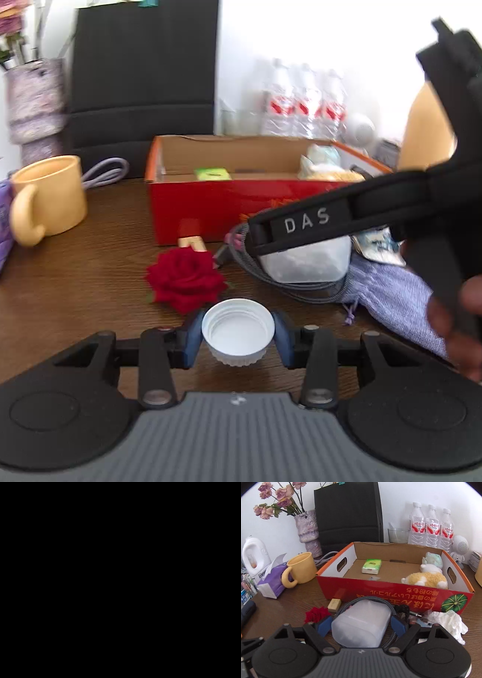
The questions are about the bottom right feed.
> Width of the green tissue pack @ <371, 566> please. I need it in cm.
Something like 5.3 centimetres.
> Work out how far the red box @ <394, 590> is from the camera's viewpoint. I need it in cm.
It's about 18.8 centimetres away.
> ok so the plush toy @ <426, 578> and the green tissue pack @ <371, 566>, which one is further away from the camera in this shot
The green tissue pack, by depth.
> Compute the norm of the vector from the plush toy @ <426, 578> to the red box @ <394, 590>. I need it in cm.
Roughly 8.3 centimetres.
